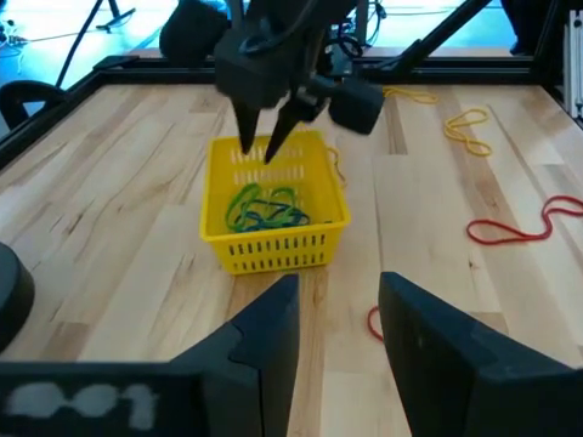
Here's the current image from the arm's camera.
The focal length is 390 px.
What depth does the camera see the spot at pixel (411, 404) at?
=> 8.3 centimeters
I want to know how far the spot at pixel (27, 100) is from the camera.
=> 59.2 centimeters
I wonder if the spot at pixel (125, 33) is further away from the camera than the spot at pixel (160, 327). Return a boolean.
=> True
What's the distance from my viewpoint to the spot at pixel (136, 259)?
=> 35.9 centimeters
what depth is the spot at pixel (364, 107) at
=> 30.9 centimeters
